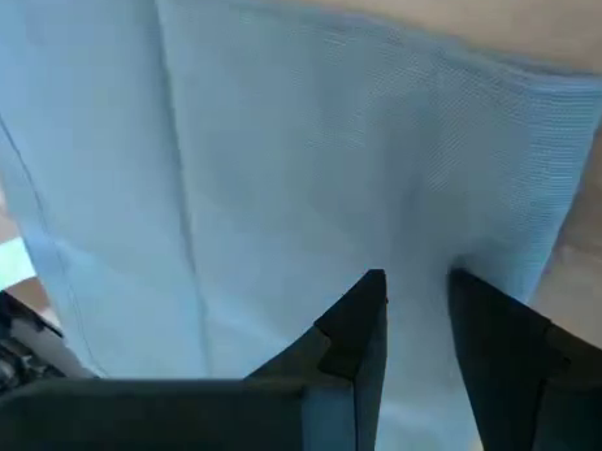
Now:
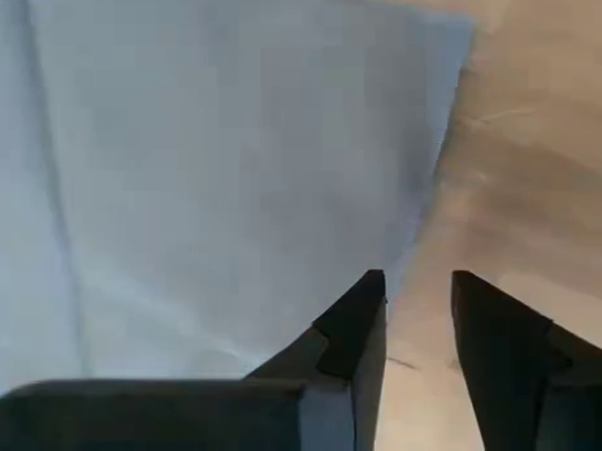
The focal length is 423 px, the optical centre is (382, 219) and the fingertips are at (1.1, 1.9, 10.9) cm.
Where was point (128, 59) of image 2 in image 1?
[248, 119]
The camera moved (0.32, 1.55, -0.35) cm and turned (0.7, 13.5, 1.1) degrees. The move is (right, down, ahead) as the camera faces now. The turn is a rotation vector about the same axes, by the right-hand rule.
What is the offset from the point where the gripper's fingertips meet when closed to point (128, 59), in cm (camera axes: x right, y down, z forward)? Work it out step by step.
In image 1: (248, 119)
Lens distortion: small
With the camera's turn undone = (248, 119) rotated by (-0.7, -13.5, -1.1) degrees = (126, 117)
Shift in y = 117 - 59 = 58 px
Pixels from centre = 117 - 219 = -102 px
Depth = (focal length × move down - pixels from centre × move ahead) / shift = (423 × 1.55 - (-102) × (-0.35)) / 58 = (655.65 - 35.7) / 58 = 619.95 / 58 = 10.7 cm
Right of the camera = (x - centre x) × depth / focal length = (128 - 382) × 10.7 / 423 = -6.4 cm
Down from the camera = (y - centre y) × depth / focal length = (59 - 219) × 10.7 / 423 = -4.0 cm
Offset = (right, down, depth) - fingertips = (-6.4, -4.0, 10.7) - (1.1, 1.9, 10.9) = (-7.5, -5.9, -0.2) cm
Between the fingers? no
